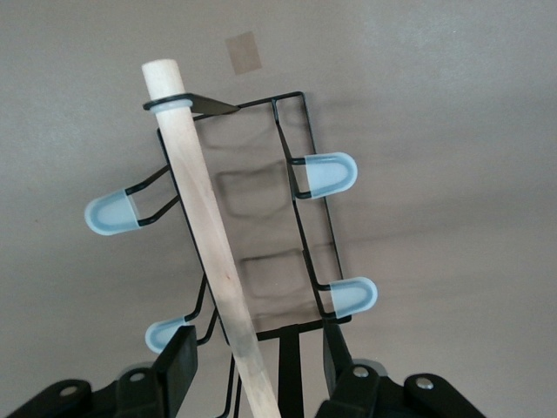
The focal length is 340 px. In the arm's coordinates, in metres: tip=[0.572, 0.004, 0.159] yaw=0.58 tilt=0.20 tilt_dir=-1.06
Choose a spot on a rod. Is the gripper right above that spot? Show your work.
Rod: pixel (205, 210)
Where the gripper would land: (272, 228)
Gap right in the image ≈ -0.024 m
Gap up in the image ≈ 0.064 m
Image right, in the arm's axes = (cos(yaw), sin(yaw)) = (cos(0.58), sin(0.58)) = (0.836, 0.548)
Image up, in the arm's axes = (-sin(yaw), cos(yaw)) = (-0.548, 0.836)
Move = gap right · image right + gap up · image up = -0.024 · (0.836, 0.548) + 0.064 · (-0.548, 0.836) = (-0.055, 0.040) m
Goal = tip + move = (0.572, 0.004) + (-0.055, 0.040) = (0.517, 0.044) m
Distance to move = √((-0.055)² + 0.040²) = 0.068 m
Lined up (within 0.02 m)? 0.068 ≥ 0.02, so no
